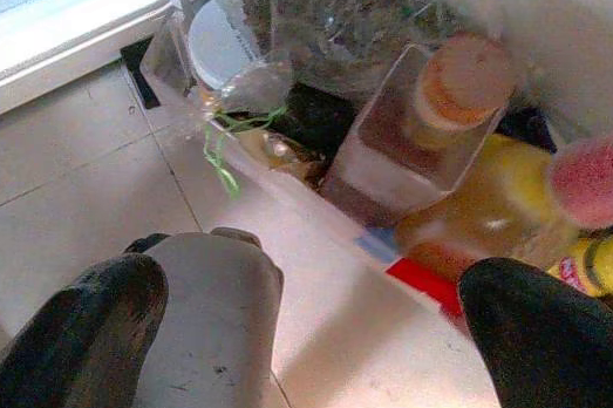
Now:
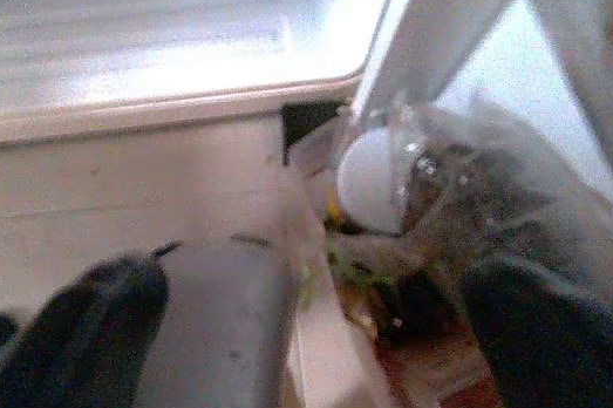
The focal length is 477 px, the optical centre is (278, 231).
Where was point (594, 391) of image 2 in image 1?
on the gripper
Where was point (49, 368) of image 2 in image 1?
on the gripper
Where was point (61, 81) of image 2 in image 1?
out of view
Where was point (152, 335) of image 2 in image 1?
on the gripper
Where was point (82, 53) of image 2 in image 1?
out of view
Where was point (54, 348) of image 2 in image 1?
on the gripper
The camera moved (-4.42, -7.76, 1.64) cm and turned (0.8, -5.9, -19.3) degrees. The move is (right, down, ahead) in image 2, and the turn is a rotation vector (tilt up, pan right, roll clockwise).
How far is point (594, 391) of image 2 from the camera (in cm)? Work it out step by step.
Match in image 1: it moves with the camera, so can't triangulate
Estimated depth ≈ 6.6 cm
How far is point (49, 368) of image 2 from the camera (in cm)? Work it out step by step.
Match in image 1: it moves with the camera, so can't triangulate
Estimated depth ≈ 6.2 cm
